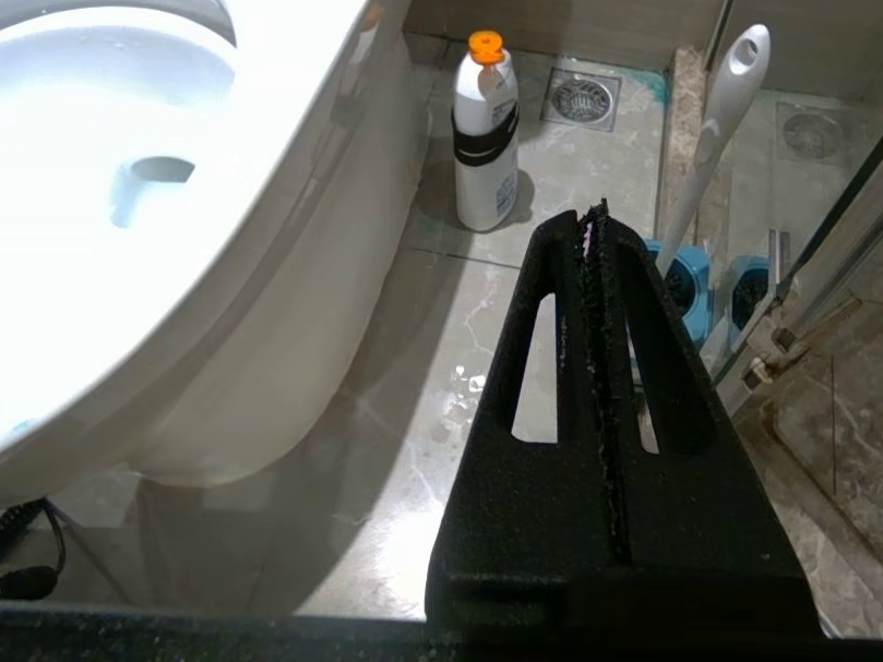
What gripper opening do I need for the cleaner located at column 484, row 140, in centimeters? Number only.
6.8
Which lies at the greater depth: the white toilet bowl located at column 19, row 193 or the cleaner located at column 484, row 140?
cleaner
